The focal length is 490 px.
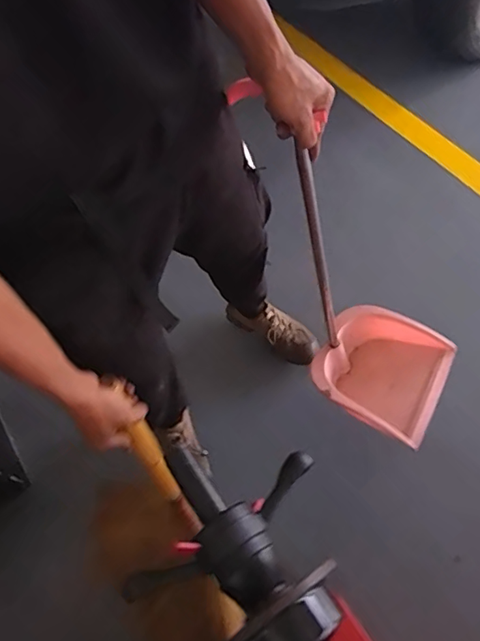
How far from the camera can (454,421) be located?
4.571 feet

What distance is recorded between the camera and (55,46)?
0.27 m

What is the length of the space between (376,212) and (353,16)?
32.86 inches

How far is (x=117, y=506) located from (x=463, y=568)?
82.3 cm

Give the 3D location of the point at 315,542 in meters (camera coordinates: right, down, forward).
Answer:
(0.179, 0.521, 1.164)

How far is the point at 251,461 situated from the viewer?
49.95 inches

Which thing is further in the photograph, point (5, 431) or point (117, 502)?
point (5, 431)

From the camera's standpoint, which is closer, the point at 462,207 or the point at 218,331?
the point at 218,331

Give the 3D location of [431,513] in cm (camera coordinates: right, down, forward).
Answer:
(47.6, 48.0, 123.1)

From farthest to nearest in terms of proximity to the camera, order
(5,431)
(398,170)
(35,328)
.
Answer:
1. (398,170)
2. (5,431)
3. (35,328)

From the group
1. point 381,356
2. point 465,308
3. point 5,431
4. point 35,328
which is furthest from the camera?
point 465,308

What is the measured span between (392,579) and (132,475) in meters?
0.65

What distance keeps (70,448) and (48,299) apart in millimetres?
799

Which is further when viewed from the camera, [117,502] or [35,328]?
[117,502]

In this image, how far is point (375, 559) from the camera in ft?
3.77

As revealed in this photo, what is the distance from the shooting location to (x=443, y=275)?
1604 mm

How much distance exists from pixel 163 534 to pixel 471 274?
1205mm

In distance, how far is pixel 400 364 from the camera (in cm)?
111.5

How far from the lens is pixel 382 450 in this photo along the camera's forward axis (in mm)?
1320

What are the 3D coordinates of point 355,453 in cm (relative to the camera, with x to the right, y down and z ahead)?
(30.6, 35.1, 130.9)

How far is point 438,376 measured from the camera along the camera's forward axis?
105.0 cm

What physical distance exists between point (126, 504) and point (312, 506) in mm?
450

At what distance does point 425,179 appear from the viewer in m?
1.71
